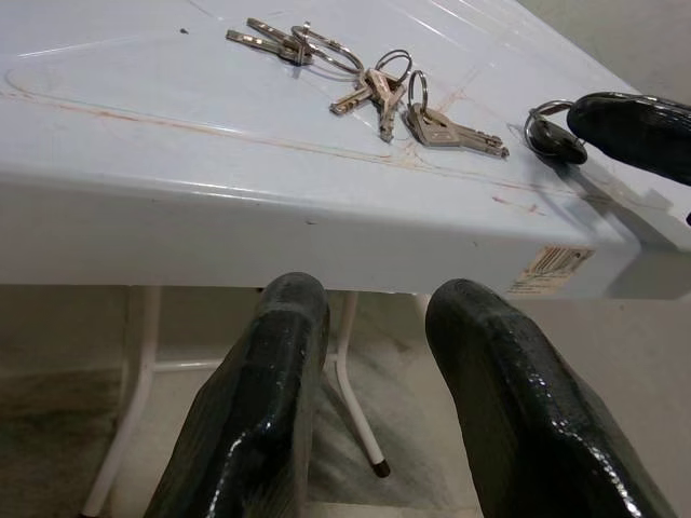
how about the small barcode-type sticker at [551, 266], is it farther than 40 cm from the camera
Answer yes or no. no
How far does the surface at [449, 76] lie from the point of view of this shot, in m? about 0.291 m
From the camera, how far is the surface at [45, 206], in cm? about 11.3 cm
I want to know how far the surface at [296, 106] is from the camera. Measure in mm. about 183 mm
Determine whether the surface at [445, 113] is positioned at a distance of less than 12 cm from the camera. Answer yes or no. no
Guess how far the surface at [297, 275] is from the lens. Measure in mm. about 101 mm
